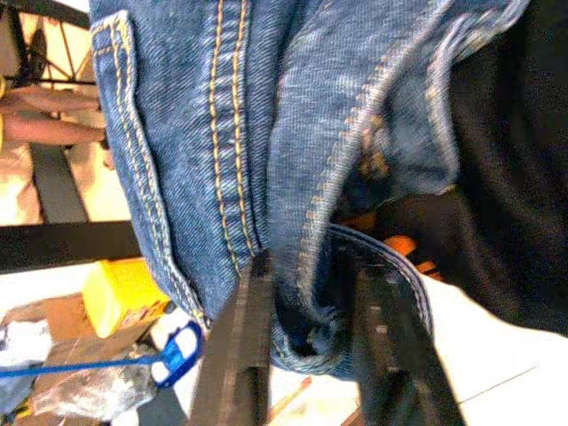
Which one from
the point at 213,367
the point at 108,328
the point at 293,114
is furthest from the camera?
the point at 108,328

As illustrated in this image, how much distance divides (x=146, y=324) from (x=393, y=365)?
43.17 inches

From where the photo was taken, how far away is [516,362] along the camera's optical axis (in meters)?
0.649

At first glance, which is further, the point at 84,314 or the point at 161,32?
the point at 84,314

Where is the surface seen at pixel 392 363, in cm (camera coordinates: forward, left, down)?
(6.7, -1.9, 2.8)

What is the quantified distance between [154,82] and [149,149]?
0.022 meters

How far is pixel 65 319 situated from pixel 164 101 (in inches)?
40.86

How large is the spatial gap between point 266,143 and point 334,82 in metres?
0.026

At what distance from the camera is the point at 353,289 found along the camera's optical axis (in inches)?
3.42

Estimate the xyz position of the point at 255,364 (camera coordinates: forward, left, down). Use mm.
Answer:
(67, 6, 28)

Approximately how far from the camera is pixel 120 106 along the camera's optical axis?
0.126 m

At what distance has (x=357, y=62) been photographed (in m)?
0.088

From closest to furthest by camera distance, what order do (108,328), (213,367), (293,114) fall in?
1. (213,367)
2. (293,114)
3. (108,328)

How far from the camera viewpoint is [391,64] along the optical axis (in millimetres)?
86

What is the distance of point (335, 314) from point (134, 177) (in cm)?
8.4

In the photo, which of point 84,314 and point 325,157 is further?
point 84,314

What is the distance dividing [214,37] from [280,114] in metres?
0.034

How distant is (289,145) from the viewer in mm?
93

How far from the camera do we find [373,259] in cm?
9.3

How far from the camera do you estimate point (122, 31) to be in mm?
121

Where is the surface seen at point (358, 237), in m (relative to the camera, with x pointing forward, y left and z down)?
(0.098, -0.019, 0.007)

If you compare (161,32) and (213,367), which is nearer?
(213,367)

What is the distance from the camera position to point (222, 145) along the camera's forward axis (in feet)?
0.348
